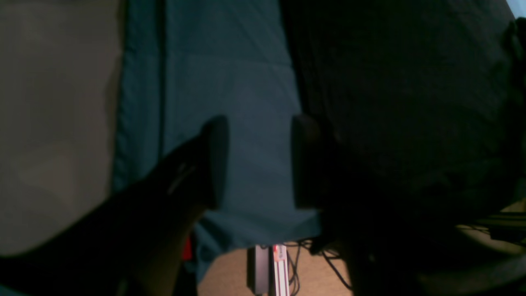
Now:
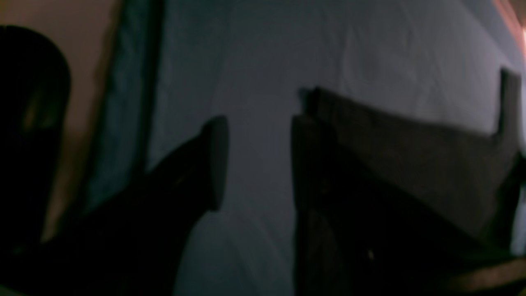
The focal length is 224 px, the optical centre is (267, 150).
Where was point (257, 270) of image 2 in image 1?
[254, 38]
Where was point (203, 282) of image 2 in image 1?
[214, 33]
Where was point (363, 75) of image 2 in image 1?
out of view
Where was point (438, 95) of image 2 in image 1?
out of view
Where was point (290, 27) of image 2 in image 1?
out of view
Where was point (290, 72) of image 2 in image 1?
out of view
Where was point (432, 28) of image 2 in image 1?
out of view
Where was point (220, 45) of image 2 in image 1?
out of view
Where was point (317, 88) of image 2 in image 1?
out of view
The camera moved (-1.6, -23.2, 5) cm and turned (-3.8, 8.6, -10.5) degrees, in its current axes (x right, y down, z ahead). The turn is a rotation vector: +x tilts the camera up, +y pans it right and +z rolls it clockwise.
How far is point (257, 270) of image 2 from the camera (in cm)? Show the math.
In image 1: (254, 38)
Lens distortion: small
Without the rotation = (254, 38) rotated by (3.8, -8.6, 10.5) degrees = (242, 13)
Shift in y = 13 − 270 = -257 px
Pixels from centre = 13 − 150 = -137 px
Depth = (focal length × move down − pixels from centre × move ahead) ÷ shift = (224 × (-23.2) − (-137) × 5) ÷ (-257) = (-5196.8 − (-685)) ÷ (-257) = -4511.8 ÷ (-257) = 17.6 cm
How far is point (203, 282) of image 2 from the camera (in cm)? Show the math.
In image 1: (214, 33)
Lens distortion: small
Without the rotation = (214, 33) rotated by (3.8, -8.6, 10.5) degrees = (200, -4)
Shift in y = -4 − 282 = -286 px
Pixels from centre = -4 − 150 = -154 px
Depth = (focal length × move down − pixels from centre × move ahead) ÷ shift = (224 × (-23.2) − (-154) × 5) ÷ (-286) = (-5196.8 − (-770)) ÷ (-286) = -4426.8 ÷ (-286) = 15.5 cm
